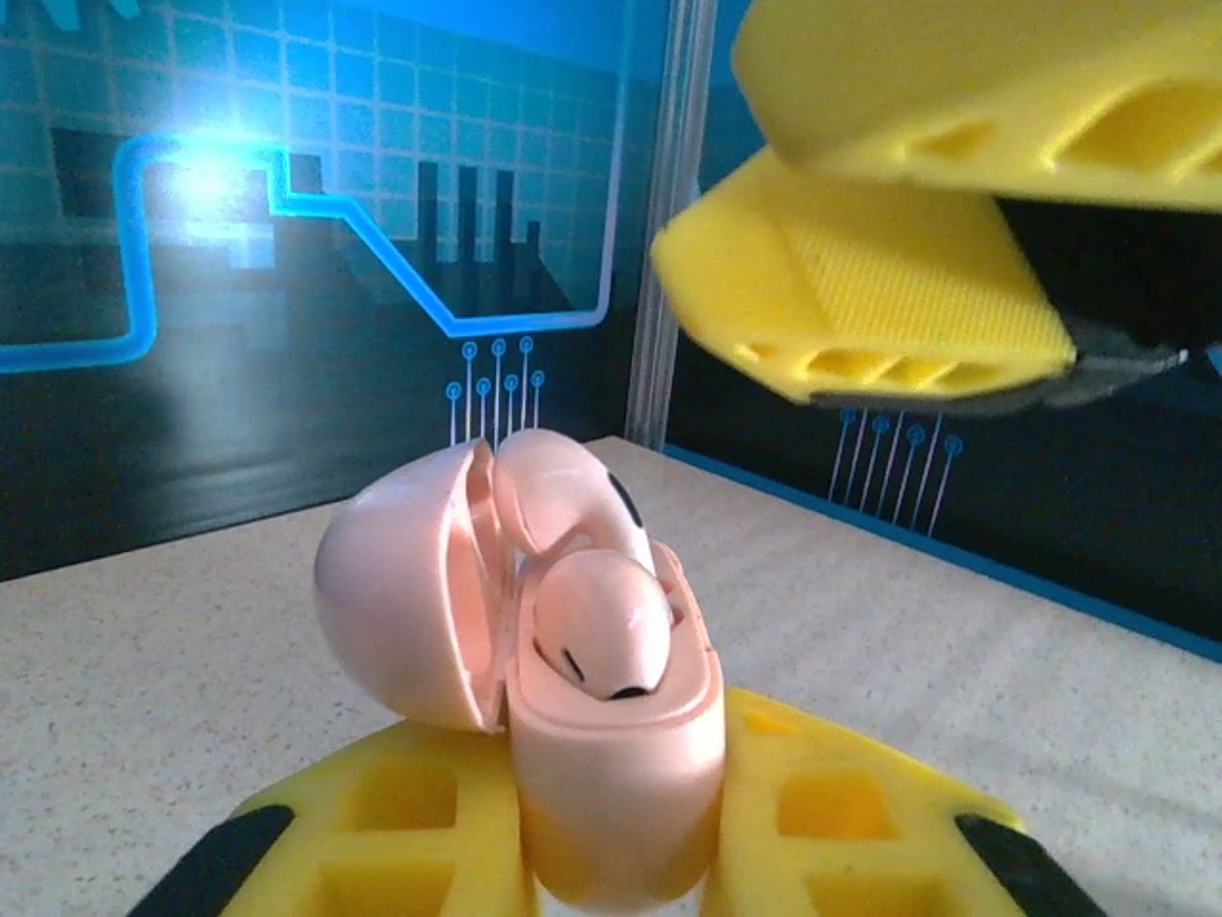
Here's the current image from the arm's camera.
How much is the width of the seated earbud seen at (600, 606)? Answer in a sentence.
It measures about 0.5 inches.
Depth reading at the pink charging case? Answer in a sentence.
The pink charging case sits about 2.4 inches away.
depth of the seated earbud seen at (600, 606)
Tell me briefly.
Looks like 2.7 inches.
